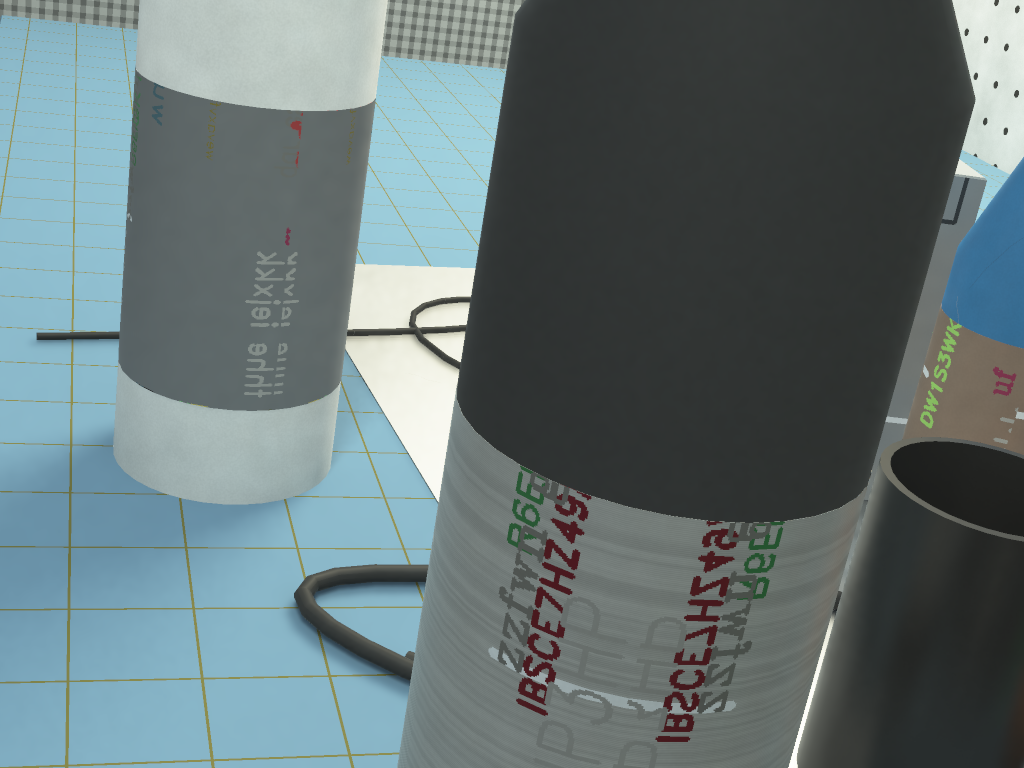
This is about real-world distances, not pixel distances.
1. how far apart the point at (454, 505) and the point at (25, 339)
approx. 43.5 centimetres
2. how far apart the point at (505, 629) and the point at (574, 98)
approx. 10.5 centimetres
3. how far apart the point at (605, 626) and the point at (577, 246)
approx. 7.3 centimetres
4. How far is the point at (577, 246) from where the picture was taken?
approx. 26.0 centimetres
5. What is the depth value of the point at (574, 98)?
approx. 25.4 centimetres
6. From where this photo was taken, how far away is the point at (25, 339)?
approx. 67.8 centimetres
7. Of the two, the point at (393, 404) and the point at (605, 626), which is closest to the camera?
the point at (605, 626)
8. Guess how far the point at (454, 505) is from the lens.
approx. 30.1 centimetres
